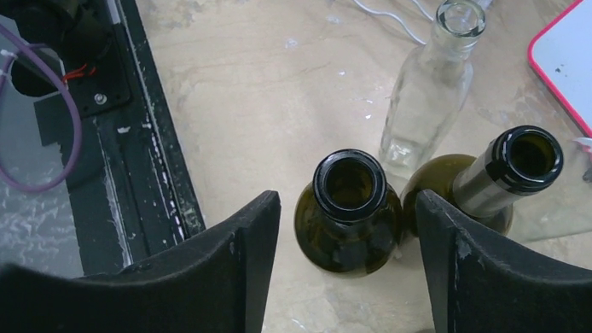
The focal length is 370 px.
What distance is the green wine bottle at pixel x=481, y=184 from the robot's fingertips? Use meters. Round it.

0.07 m

